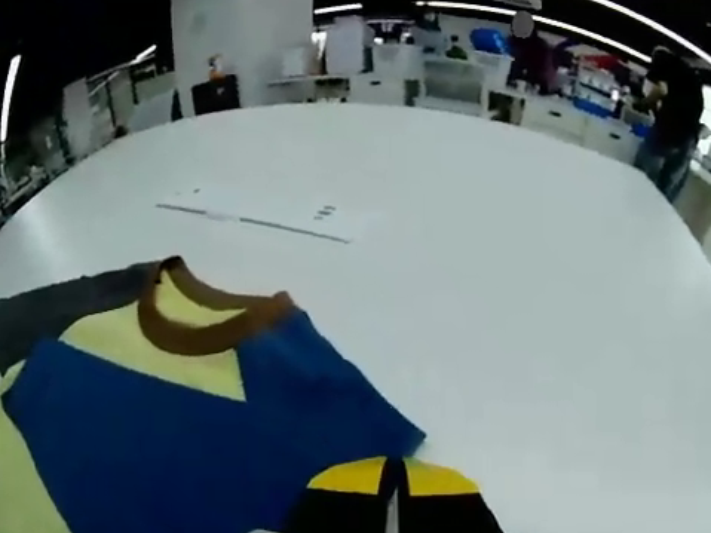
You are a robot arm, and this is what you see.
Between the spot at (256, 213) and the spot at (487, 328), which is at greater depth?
The spot at (256, 213).
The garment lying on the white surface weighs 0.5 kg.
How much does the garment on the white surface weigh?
0.5 kg
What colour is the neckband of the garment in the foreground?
Brown
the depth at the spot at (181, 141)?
About 673 mm.
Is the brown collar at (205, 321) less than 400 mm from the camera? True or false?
True.
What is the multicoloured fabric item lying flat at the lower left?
It is a shirt.
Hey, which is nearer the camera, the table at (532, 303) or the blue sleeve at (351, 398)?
The blue sleeve.
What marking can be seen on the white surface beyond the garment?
There is a thin dark line with a few small dark marks near it.
